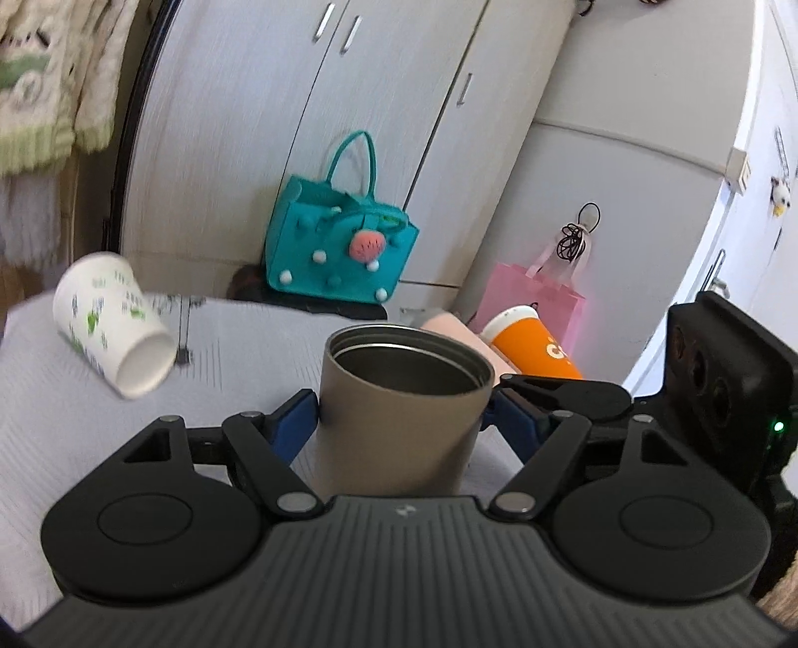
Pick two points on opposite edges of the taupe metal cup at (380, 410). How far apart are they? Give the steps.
True span: about 6.4 cm
Endpoints: (320, 407), (481, 415)
Span in the image = sqrt((481 - 320)^2 + (415 - 407)^2) = 161 px
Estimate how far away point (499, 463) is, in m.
0.277
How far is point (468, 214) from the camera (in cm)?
113.8
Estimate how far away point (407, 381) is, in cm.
18.2
